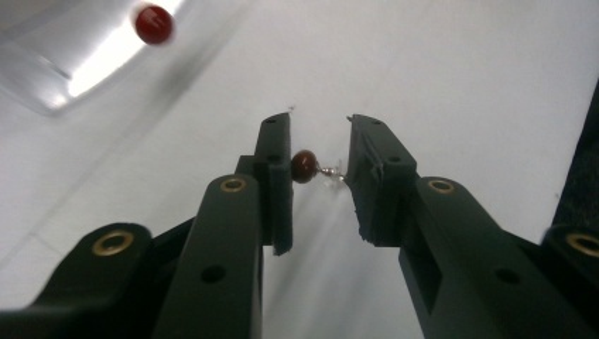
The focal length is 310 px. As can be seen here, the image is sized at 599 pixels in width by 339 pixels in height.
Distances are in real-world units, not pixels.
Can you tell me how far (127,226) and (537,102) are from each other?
8.20 inches

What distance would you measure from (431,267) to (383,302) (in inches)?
2.57

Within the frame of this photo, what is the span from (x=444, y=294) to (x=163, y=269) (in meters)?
0.059

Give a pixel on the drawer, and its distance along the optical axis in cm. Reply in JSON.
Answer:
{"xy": [69, 67], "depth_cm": 15.8}

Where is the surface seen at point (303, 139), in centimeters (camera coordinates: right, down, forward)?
(0.2, -1.5, 15.2)

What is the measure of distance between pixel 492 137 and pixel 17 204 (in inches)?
9.11

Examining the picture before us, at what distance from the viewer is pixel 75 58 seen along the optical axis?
0.160 meters

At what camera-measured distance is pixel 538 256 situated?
0.213 feet

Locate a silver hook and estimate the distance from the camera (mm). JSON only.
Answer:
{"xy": [327, 171], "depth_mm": 146}

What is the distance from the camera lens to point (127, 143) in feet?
0.483

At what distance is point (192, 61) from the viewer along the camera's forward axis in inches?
6.45

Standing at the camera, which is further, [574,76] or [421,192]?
[574,76]

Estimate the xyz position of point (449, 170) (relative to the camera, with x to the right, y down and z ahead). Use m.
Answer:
(0.076, 0.001, 0.153)

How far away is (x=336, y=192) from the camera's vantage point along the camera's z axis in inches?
5.67

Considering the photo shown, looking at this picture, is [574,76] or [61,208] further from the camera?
[574,76]

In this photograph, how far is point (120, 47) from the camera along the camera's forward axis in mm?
164

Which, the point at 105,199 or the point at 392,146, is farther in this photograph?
the point at 105,199

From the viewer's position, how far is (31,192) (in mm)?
137

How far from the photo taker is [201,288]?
5.0 cm
